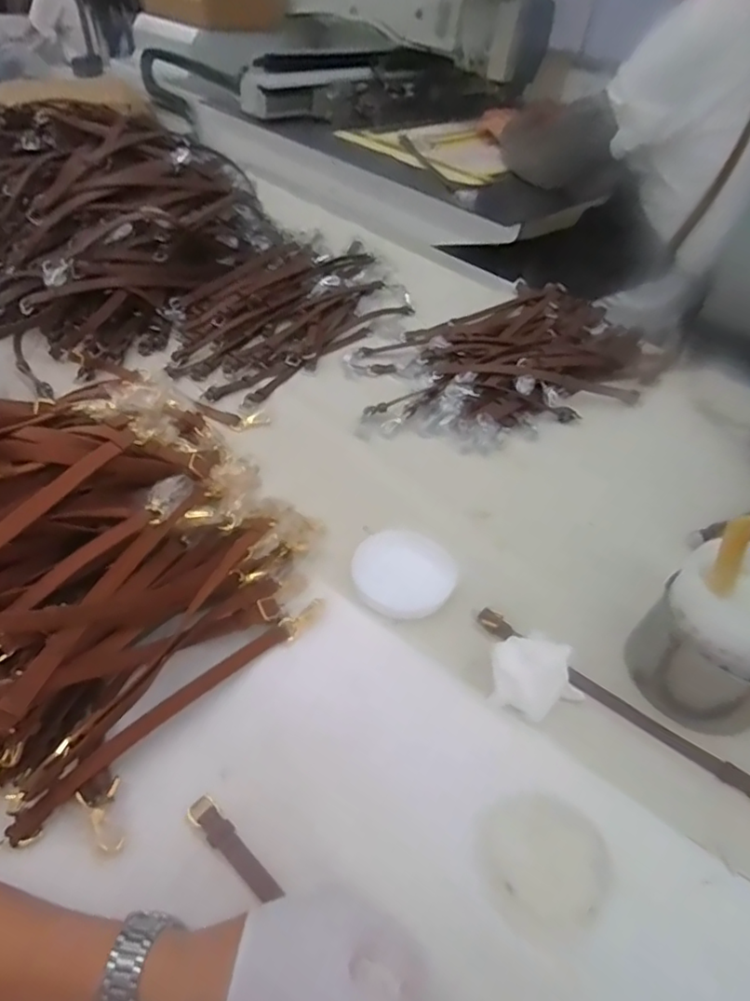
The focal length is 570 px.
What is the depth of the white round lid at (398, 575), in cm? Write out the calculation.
Edge pixels: (350, 574), (458, 574)
Actual span ≈ 11.9 cm
Span in the image = 458 - 350 = 108 px
Distance from the camera = focal length × actual span / span in the image = 570 × 11.9 / 108 = 62.8 cm
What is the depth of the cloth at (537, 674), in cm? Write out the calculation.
Edge pixels: (490, 695), (585, 695)
Actual span ≈ 9.0 cm
Span in the image = 585 - 490 = 95 px
Distance from the camera = focal length × actual span / span in the image = 570 × 9.0 / 95 = 54.0 cm
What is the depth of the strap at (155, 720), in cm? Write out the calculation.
Edge pixels: (5, 839), (313, 603)
Actual span ≈ 33.8 cm
Span in the image = √((313 - 5)² + (839 - 603)²) = 388 px
Distance from the camera = focal length × actual span / span in the image = 570 × 33.8 / 388 = 49.7 cm
